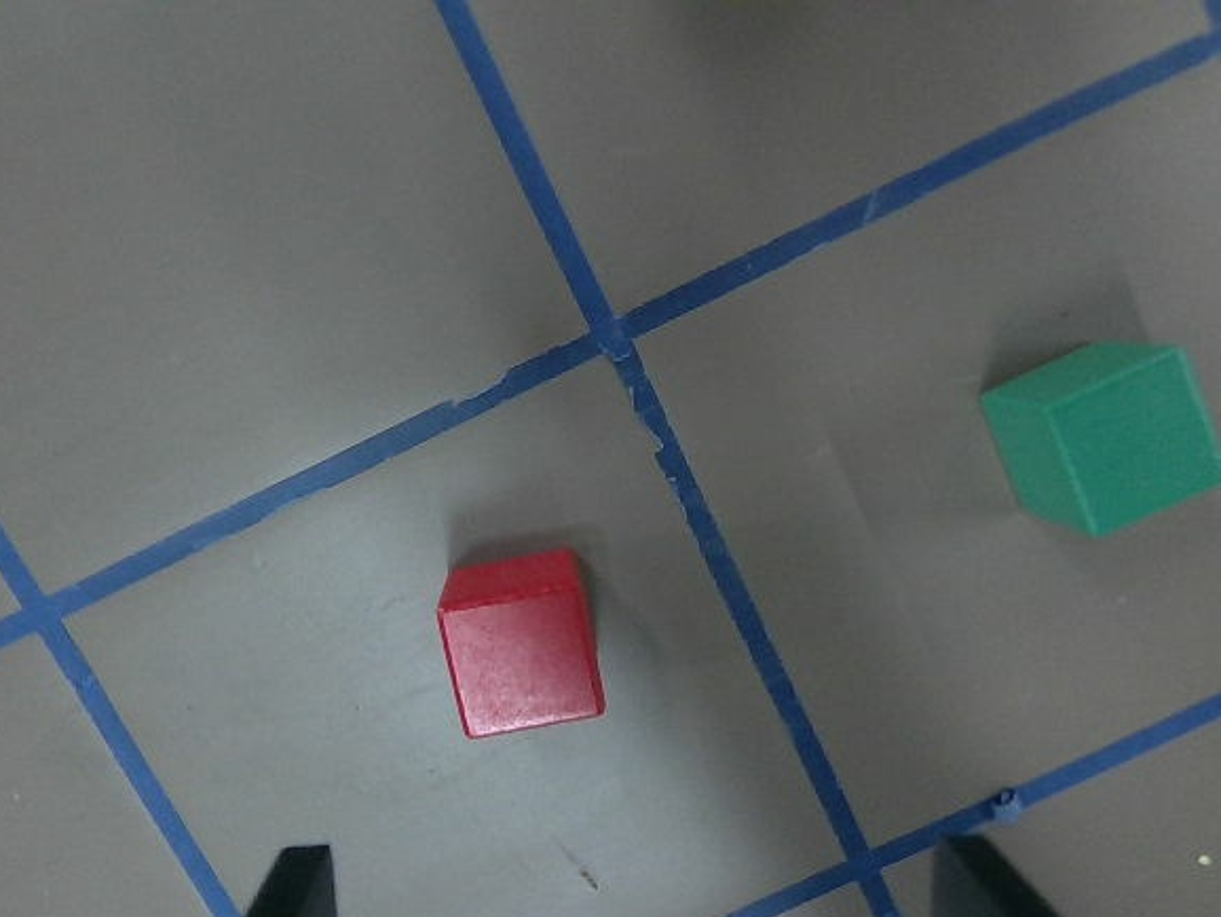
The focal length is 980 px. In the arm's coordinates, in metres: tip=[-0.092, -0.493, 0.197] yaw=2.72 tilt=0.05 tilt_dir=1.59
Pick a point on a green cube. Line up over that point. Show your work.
Green cube: at (1105, 442)
Going straight down, the gripper lands at: (581, 607)
Offset right in the image ≈ 0.170 m
Offset up in the image ≈ 0.050 m
Image right, in the arm's axes = (cos(yaw), sin(yaw)) = (cos(2.72), sin(2.72)) = (-0.912, 0.409)
Image up, in the arm's axes = (-sin(yaw), cos(yaw)) = (-0.409, -0.912)
Move = offset right × image right + offset up × image up = 0.170 × (-0.912, 0.409) + 0.050 × (-0.409, -0.912) = (-0.175, 0.024) m
New position = tip + move = (-0.092, -0.493) + (-0.175, 0.024) = (-0.267, -0.469) m
Distance to move = √((-0.175)² + 0.024²) = 0.177 m
Lined up before the move (within 0.02 m)? 0.177 ≥ 0.02, so no
